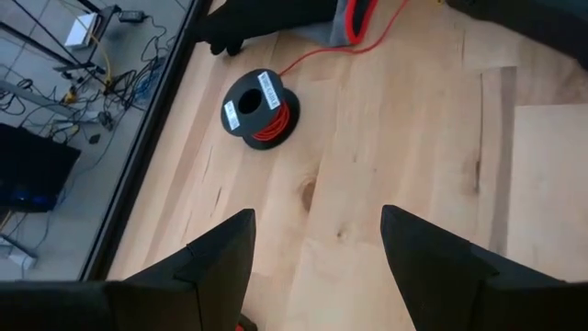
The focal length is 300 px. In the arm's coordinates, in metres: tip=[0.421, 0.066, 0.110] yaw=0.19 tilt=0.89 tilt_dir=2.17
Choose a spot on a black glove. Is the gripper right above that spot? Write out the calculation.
Black glove: at (245, 18)
Where the gripper would land: (386, 261)
Error right in the picture ≈ -0.105 m
Error up in the picture ≈ 0.248 m
Picture right, in the arm's axes = (cos(yaw), sin(yaw)) = (cos(0.19), sin(0.19)) = (0.982, 0.189)
Picture up, in the arm's axes = (-sin(yaw), cos(yaw)) = (-0.189, 0.982)
Move = error right × picture right + error up × picture up = -0.105 × (0.982, 0.189) + 0.248 × (-0.189, 0.982) = (-0.150, 0.224) m
New position = tip + move = (0.421, 0.066) + (-0.150, 0.224) = (0.271, 0.290) m
Length of the move = √((-0.150)² + 0.224²) = 0.270 m
Lined up (within 0.02 m)? 0.270 ≥ 0.02, so no
